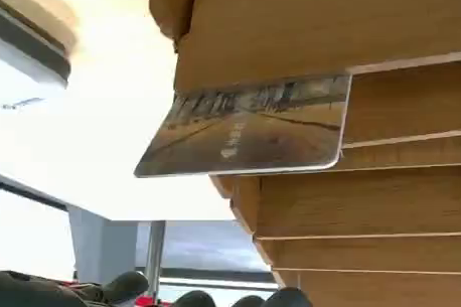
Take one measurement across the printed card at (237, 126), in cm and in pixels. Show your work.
Physical size ≈ 5.3 cm
Edges: (158, 131), (343, 121)
Size in pixels = sqrt((343 - 158)^2 + (131 - 121)^2) = 185 px
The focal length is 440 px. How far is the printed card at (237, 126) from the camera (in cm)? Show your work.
Distance = focal length * physical size / size in pixels = 440 * 5.3 / 185 = 12.6 cm
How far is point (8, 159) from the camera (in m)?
0.494
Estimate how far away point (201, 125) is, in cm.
12.6
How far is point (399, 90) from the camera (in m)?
0.139
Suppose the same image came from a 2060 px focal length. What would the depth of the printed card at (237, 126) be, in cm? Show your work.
Distance = focal length * physical size / size in pixels = 2060 * 5.3 / 185 = 59.0 cm
